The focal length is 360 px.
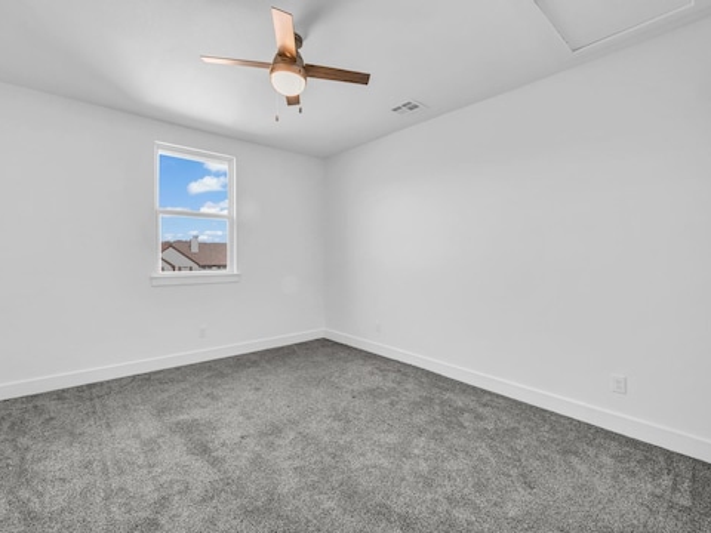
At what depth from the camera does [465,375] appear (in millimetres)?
3347

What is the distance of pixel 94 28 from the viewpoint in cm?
218

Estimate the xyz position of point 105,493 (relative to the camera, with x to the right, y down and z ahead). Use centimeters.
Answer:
(-126, 115, 178)

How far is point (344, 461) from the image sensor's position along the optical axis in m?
2.08

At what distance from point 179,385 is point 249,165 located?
263 centimetres

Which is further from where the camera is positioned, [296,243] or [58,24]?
[296,243]

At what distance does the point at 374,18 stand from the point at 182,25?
116cm

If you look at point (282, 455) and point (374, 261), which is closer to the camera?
point (282, 455)

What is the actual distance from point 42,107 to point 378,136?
3197mm

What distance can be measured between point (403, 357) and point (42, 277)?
3.52 m

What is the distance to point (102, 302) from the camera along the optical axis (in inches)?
134

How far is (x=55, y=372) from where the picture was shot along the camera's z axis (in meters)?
3.14

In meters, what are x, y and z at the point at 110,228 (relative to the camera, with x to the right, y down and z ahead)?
(-2.38, -0.36, 3.44)

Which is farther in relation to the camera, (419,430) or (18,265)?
(18,265)

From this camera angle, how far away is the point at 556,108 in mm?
2728

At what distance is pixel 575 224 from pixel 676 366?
108 centimetres

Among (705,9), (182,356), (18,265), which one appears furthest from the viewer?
(182,356)

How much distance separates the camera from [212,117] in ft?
11.7

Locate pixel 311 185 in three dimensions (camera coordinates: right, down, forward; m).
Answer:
(-0.62, -1.13, 5.01)

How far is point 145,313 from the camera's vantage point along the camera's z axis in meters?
3.65

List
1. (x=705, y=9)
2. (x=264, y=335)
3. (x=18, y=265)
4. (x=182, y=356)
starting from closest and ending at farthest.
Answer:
(x=705, y=9), (x=18, y=265), (x=182, y=356), (x=264, y=335)

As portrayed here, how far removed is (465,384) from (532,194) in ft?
5.83

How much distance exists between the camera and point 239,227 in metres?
4.35
